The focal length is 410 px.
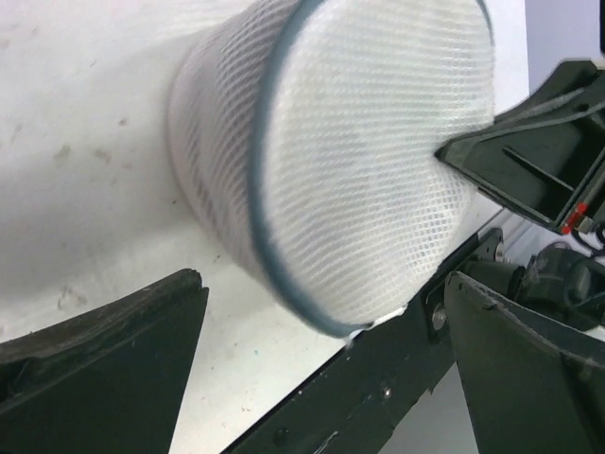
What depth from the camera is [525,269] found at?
1.466 feet

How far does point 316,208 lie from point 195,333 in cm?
6.5

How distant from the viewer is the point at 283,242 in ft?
0.523

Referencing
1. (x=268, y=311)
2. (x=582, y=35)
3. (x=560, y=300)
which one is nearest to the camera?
(x=268, y=311)

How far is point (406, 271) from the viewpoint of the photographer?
20.8 centimetres

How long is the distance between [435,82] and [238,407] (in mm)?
247

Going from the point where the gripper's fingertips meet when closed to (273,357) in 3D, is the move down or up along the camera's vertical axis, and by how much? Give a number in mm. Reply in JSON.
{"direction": "down", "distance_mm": 79}

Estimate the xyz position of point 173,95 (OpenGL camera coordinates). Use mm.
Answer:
(-72, 74, -236)

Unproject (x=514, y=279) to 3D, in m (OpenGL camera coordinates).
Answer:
(0.235, -0.058, -0.432)

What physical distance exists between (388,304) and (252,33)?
136 millimetres

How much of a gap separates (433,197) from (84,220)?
0.591ft

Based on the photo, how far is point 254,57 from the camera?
151 mm

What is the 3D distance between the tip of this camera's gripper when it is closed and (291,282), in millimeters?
21

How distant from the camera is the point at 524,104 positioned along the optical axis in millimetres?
238

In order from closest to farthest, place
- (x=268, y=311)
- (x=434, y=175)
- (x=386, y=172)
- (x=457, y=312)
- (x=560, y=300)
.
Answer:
(x=457, y=312) < (x=386, y=172) < (x=434, y=175) < (x=268, y=311) < (x=560, y=300)

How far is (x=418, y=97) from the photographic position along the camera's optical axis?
18.3 cm

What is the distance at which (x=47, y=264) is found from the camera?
20.9 centimetres

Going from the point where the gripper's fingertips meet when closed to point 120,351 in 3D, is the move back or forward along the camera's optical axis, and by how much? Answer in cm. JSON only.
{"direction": "back", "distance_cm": 5.3}

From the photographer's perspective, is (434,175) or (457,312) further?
(434,175)

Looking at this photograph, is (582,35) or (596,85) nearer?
(596,85)

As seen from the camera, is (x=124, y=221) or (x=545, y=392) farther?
(x=124, y=221)

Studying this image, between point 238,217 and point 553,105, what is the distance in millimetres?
185

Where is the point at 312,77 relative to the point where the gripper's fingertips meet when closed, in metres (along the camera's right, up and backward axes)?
(-0.004, 0.073, -0.001)

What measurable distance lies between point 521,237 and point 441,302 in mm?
247

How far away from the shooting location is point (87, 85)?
21.2 cm

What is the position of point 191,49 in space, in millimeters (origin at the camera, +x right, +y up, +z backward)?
(-64, 103, -244)

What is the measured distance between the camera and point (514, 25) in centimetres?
52.2
